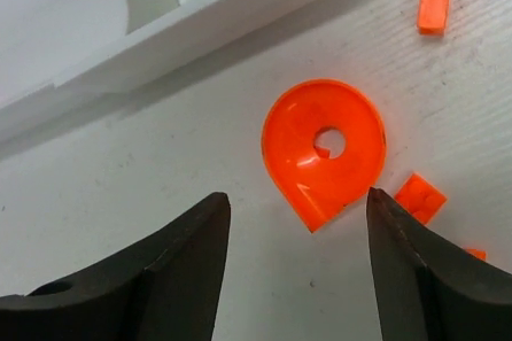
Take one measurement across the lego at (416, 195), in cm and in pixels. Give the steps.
Actual span ≈ 1.6 cm
Edge pixels: (403, 185), (436, 212)
Apparent span = √((436 − 403)² + (212 − 185)²) = 43 px
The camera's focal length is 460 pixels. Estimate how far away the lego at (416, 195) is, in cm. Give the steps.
Depth = focal length × actual span / apparent span = 460 × 1.6 / 43 = 17.1 cm
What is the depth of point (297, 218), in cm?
19.0
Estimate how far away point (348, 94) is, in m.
0.173
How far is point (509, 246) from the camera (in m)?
0.167
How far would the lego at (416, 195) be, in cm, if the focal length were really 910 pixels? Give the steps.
Depth = focal length × actual span / apparent span = 910 × 1.6 / 43 = 33.9 cm
